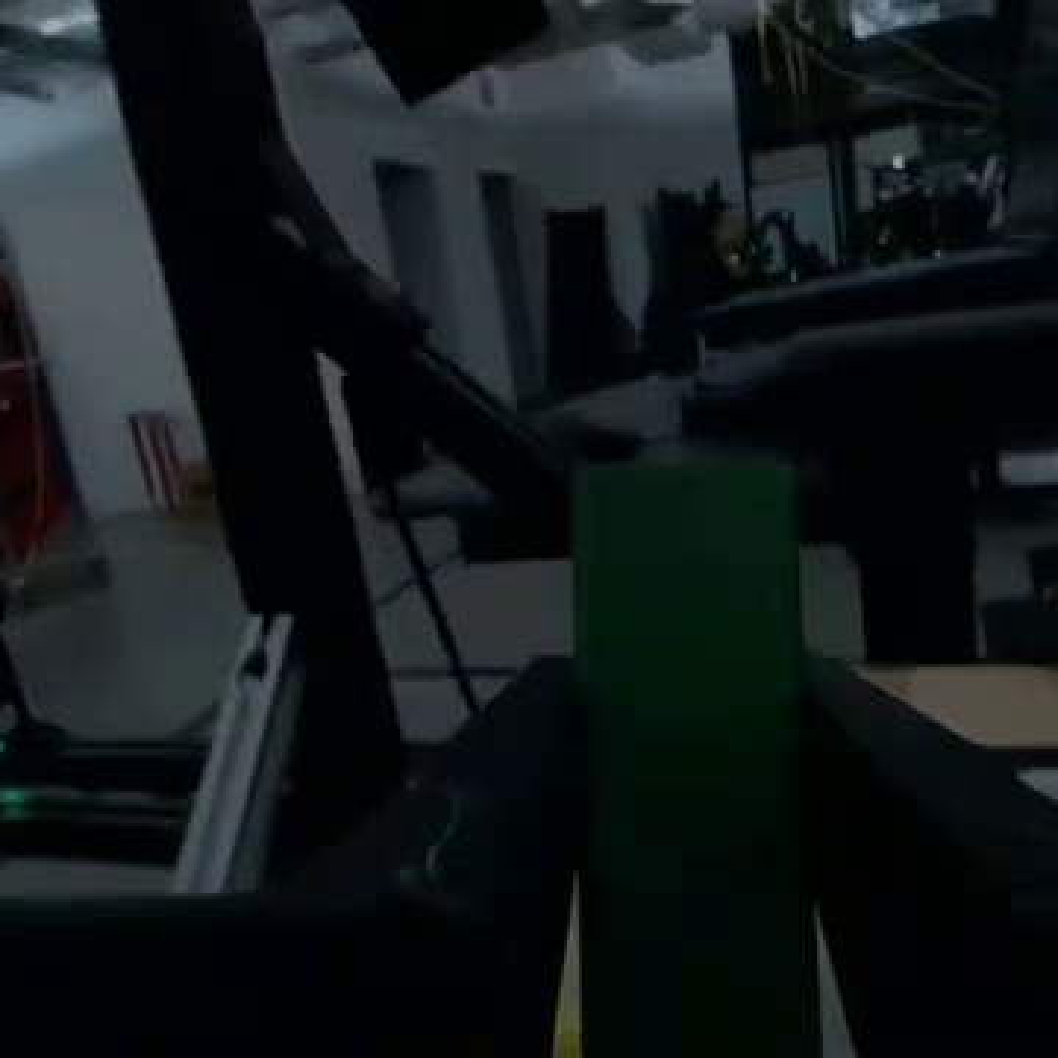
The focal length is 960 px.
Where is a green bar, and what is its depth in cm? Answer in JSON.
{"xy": [689, 589], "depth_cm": 9.1}
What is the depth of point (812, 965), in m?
0.088
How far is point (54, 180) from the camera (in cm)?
434.8
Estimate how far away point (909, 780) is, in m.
0.075
